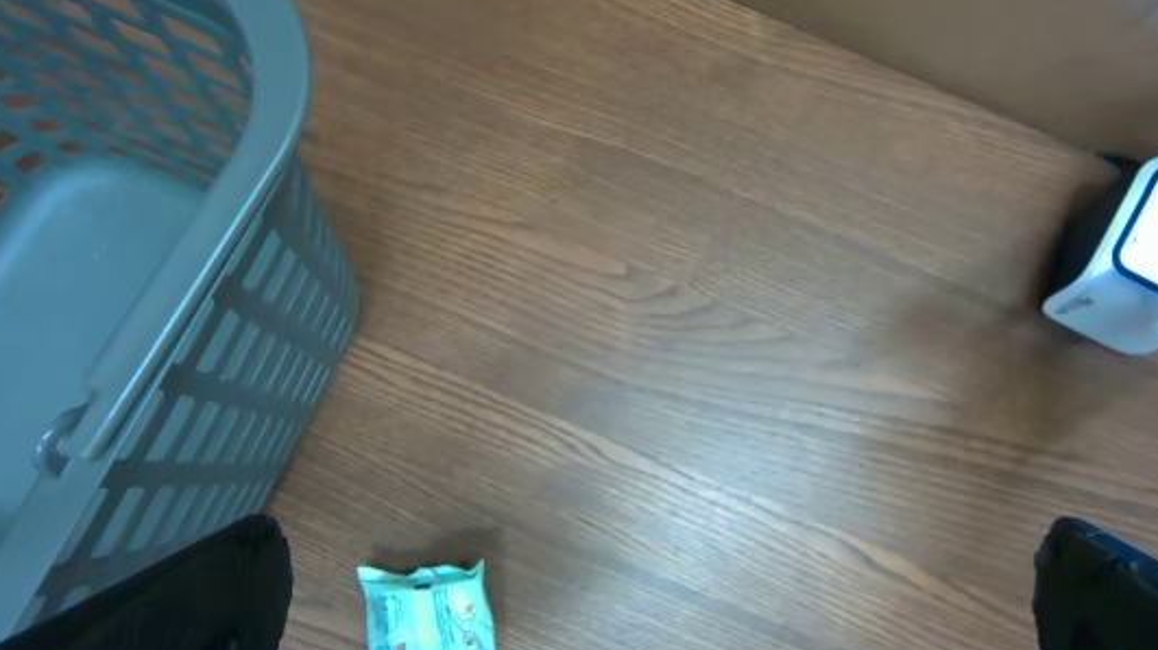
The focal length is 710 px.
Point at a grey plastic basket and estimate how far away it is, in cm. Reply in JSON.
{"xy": [105, 241], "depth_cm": 47.0}
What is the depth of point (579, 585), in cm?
45.6
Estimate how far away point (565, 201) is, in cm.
52.8
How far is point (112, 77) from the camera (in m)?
0.359
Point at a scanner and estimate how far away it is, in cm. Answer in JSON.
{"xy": [1150, 258], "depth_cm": 50.1}
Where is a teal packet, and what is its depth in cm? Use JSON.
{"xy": [421, 633], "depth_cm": 40.9}
